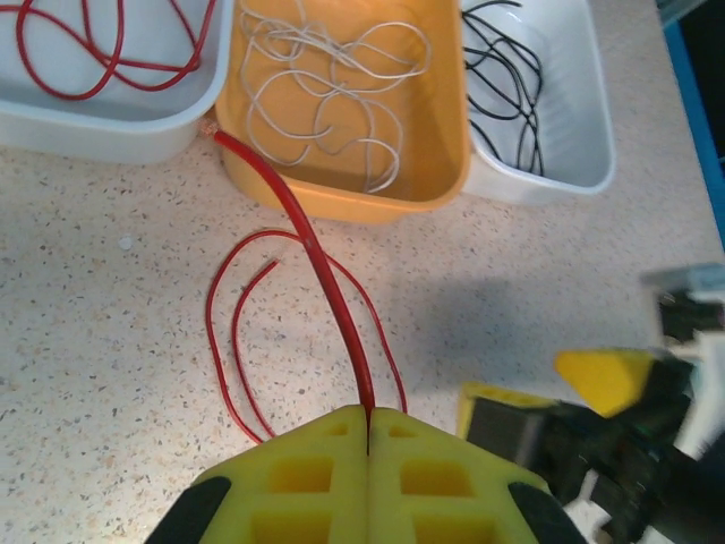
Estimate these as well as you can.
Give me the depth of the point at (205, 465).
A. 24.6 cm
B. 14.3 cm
A.
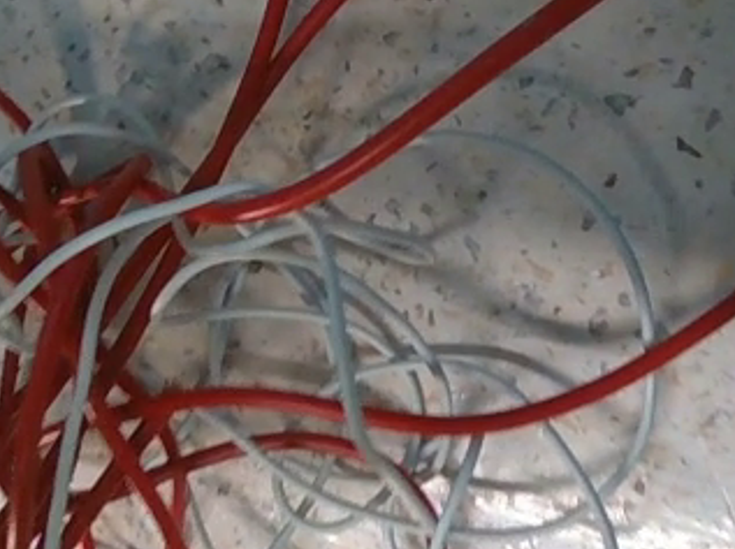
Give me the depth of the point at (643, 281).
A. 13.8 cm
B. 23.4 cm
A.
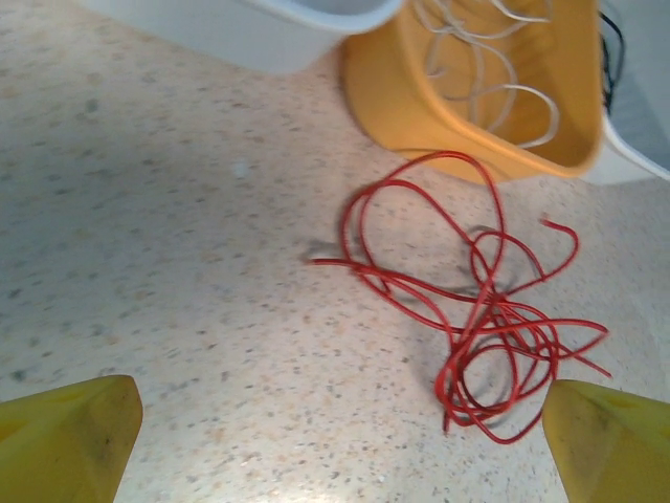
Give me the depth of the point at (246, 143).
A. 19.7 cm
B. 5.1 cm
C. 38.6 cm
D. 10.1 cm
A.
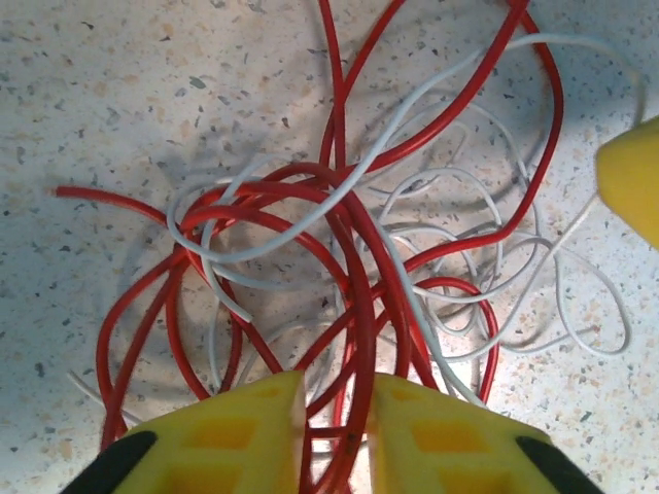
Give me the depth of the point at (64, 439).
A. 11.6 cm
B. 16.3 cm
A.
